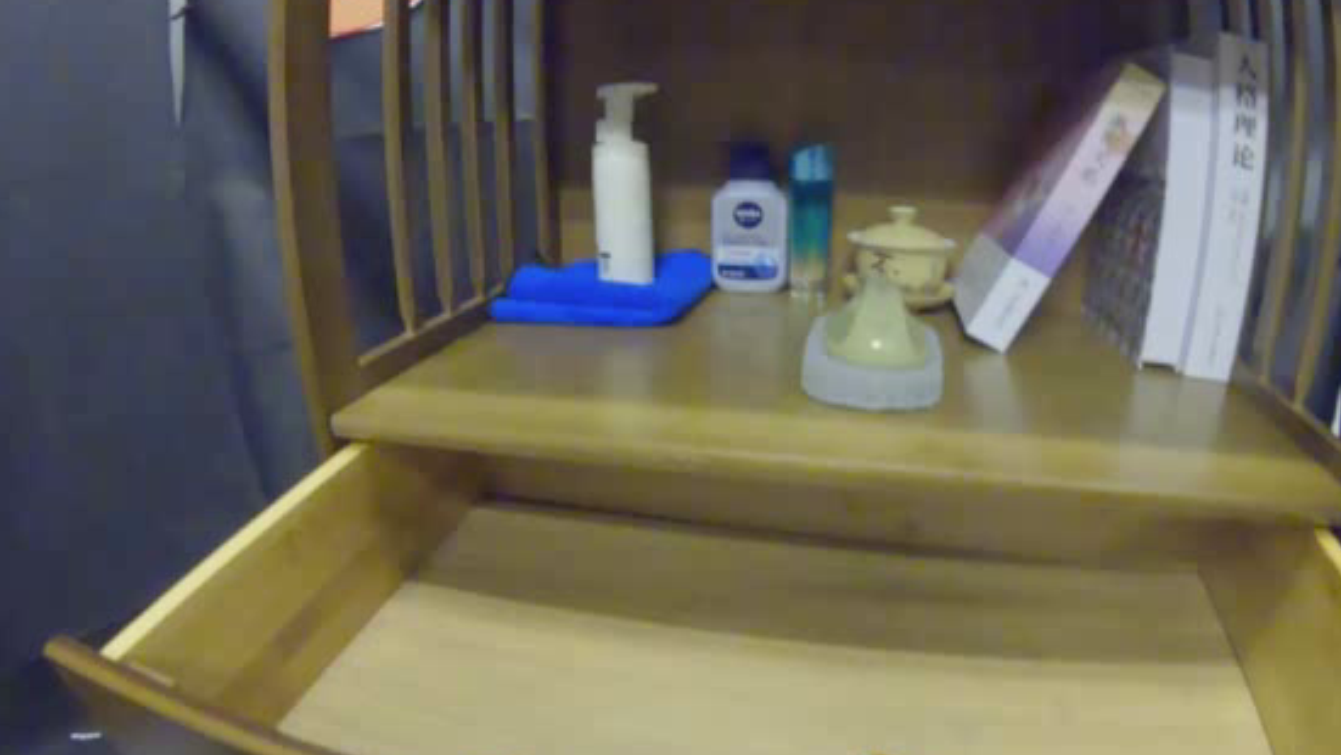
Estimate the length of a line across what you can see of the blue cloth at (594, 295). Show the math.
Real size: about 16.7 cm
Edge pixels: (491, 305), (709, 284)
Size in pixels = sqrt((709 - 491)^2 + (305 - 284)^2) = 219 px
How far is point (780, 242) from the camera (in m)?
0.605
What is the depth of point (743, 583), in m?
0.436
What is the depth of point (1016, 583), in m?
0.429
